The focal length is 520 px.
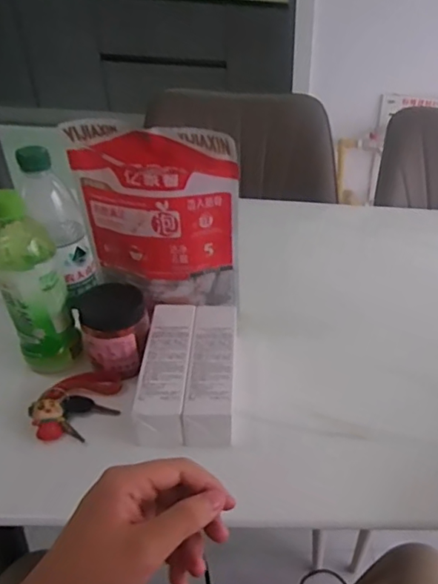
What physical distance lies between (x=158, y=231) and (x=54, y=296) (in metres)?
0.134

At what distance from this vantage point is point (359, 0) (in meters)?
1.782

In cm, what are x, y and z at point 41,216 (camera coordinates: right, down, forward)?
(-19.5, -8.1, 66.1)

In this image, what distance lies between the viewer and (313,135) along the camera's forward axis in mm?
1072

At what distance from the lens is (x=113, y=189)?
620mm

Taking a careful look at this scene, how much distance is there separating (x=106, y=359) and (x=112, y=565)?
12.74 inches

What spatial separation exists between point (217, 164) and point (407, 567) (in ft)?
1.843

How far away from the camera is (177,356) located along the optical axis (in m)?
0.611

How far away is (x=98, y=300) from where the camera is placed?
25.22 inches

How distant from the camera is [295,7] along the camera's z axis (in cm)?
179.9

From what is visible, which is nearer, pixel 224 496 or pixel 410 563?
pixel 224 496

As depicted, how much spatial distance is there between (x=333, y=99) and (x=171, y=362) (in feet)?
5.258

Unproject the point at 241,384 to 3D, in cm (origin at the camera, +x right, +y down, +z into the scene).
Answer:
(3.0, 11.1, 61.5)

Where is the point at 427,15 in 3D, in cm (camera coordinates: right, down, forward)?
(73.3, -95.6, 180.0)

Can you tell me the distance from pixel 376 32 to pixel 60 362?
1696 mm

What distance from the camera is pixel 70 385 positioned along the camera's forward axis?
63.3 cm

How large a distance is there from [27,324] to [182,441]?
0.212m

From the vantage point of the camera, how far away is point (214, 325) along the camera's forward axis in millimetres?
647

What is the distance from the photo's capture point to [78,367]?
67.6 cm

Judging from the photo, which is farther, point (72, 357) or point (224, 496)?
point (72, 357)
